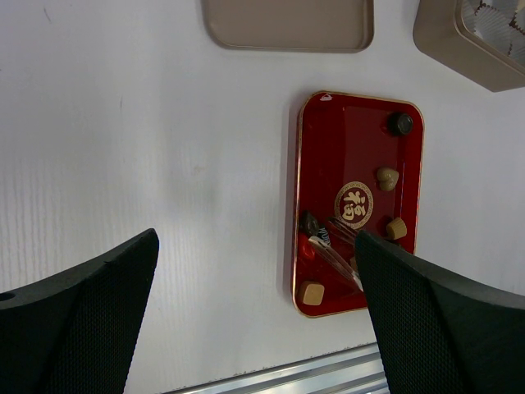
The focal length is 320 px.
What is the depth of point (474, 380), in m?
0.07
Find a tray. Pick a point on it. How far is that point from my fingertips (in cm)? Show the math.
Where the fingertips would meet: at (256, 238), depth ≈ 14.9 cm
Tray: at (353, 156), depth ≈ 36.5 cm
Ahead = object depth - fingertip depth = 36.5 - 14.9 = 21.6 cm
Right of the fingertips ≈ 10.5 cm
Down from the fingertips ≈ -6.6 cm
Total distance = sqrt(ahead^2 + right^2 + down^2) = sqrt(21.6^2 + 10.5^2 + (-6.6)^2) = 24.9 cm
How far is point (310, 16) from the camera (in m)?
0.33
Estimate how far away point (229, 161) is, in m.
0.31
